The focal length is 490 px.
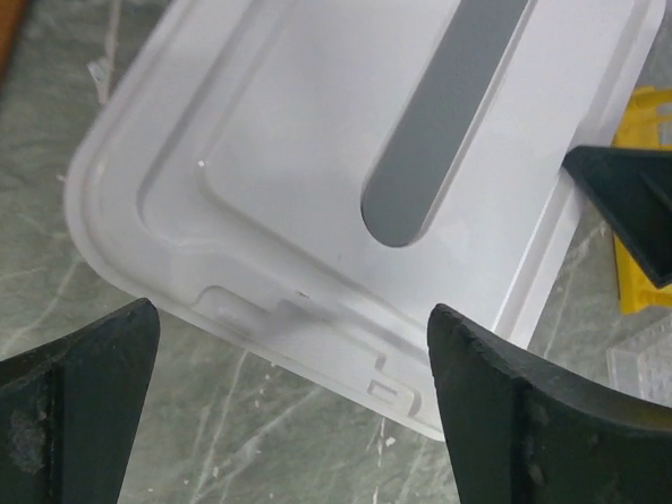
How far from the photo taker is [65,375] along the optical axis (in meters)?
0.089

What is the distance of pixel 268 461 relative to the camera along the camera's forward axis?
347 millimetres

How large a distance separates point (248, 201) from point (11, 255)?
17.8 cm

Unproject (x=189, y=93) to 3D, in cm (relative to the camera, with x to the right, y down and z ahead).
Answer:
(-4.8, -5.2, 15.8)

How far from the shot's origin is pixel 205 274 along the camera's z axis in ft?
0.542

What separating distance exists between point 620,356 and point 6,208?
0.571 metres

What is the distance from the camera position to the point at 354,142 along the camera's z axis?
18.6 cm

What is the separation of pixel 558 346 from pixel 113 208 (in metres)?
0.463

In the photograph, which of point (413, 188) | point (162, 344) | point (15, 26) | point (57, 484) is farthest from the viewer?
point (162, 344)

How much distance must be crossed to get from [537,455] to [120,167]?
138 mm

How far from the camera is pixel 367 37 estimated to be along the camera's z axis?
186 millimetres

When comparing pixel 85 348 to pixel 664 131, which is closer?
pixel 85 348

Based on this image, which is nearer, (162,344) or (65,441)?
(65,441)

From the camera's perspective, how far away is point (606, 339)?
53.6cm

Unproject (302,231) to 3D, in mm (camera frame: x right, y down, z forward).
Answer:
(-13, -8, 180)

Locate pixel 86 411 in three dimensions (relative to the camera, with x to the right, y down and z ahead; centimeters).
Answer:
(-5.2, 3.3, 9.8)

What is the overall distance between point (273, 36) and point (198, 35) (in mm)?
26

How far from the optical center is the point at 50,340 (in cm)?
27.5

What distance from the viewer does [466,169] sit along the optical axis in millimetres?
215

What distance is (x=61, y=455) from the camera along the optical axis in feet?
0.291

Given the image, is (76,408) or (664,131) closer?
(76,408)

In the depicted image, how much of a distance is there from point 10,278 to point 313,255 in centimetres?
19.1

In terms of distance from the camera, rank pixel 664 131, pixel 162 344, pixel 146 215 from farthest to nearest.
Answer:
pixel 664 131 → pixel 162 344 → pixel 146 215
